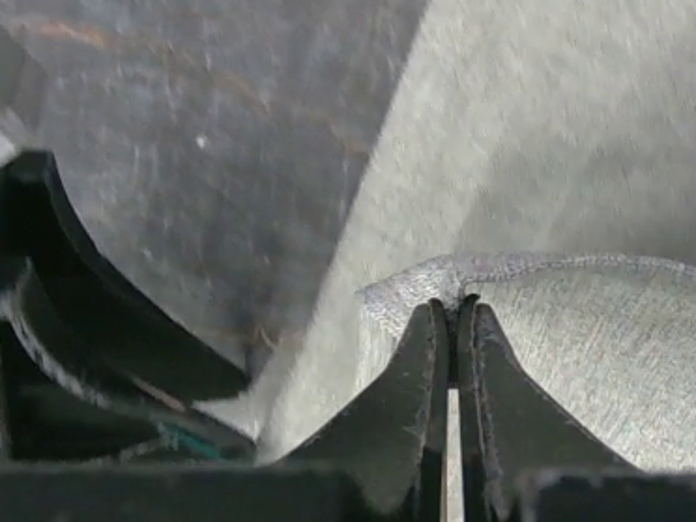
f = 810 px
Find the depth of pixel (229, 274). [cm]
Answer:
~34.0 cm
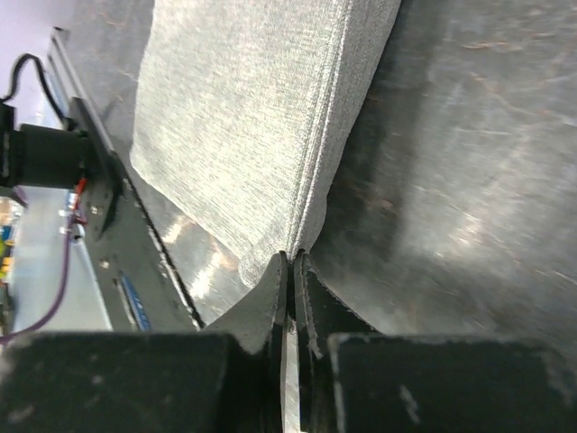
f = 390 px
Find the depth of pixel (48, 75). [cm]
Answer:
~62.1 cm
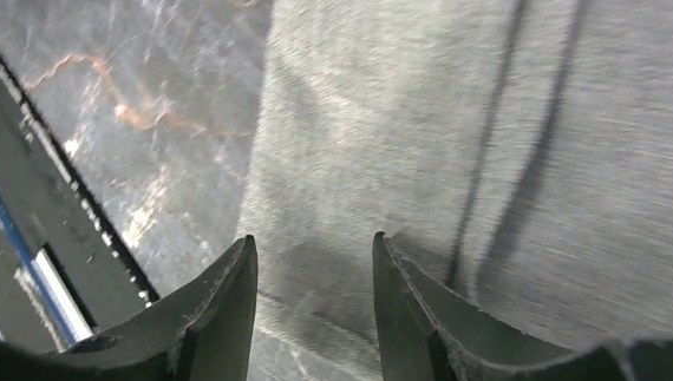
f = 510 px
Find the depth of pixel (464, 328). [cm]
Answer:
~8.3 cm
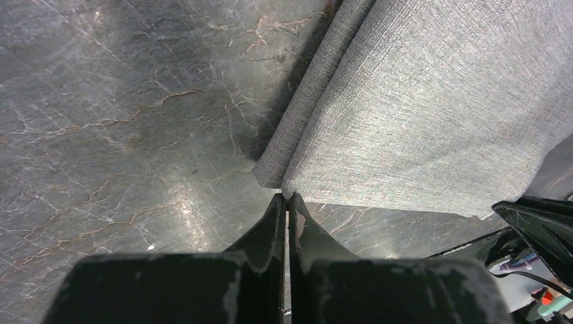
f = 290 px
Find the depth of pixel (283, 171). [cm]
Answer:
~14.8 cm
